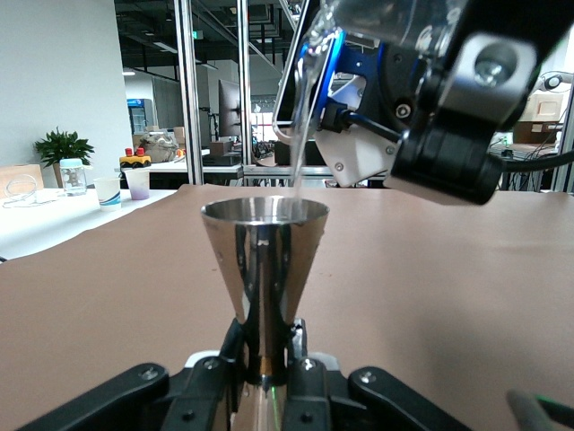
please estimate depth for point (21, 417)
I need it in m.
0.263m
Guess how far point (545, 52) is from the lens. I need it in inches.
5.2in
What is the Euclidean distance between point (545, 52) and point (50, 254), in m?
0.698m
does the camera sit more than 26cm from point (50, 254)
yes
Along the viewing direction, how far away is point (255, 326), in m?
0.128m
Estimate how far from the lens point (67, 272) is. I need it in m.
0.521m
